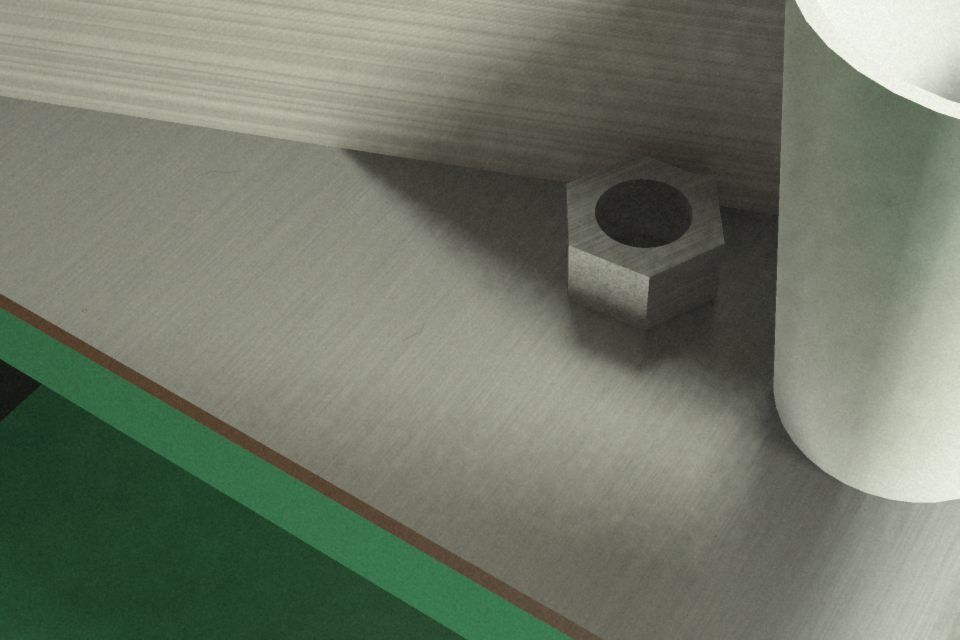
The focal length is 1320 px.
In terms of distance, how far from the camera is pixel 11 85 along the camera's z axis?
336 millimetres

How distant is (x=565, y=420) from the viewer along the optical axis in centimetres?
26.6

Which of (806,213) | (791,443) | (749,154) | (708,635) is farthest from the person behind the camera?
(749,154)

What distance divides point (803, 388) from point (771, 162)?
0.07 metres

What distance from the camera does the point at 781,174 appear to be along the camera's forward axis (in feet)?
0.73

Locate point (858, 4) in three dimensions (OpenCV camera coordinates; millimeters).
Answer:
(64, -53, 224)

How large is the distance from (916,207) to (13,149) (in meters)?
0.23

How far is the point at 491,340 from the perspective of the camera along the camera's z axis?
0.919 ft

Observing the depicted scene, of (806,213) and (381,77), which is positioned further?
(381,77)

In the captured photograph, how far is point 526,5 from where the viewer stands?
27.6 centimetres

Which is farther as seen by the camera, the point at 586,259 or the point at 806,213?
the point at 586,259

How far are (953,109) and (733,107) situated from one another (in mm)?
111

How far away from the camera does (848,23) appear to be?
0.23 meters

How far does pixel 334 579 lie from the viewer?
0.97 m

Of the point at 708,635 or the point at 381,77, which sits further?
the point at 381,77

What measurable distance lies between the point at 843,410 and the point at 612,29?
0.09 meters

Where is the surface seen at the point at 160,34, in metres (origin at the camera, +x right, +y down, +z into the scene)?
(-0.075, -0.067, 0.309)

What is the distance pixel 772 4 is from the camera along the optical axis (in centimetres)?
26.0

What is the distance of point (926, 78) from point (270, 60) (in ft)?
0.48

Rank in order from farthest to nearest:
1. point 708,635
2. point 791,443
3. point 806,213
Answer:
point 791,443 → point 708,635 → point 806,213

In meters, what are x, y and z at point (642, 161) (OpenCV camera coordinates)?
(0.036, -0.035, 0.290)

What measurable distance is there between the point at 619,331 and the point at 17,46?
165 millimetres

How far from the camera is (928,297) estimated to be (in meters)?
0.20
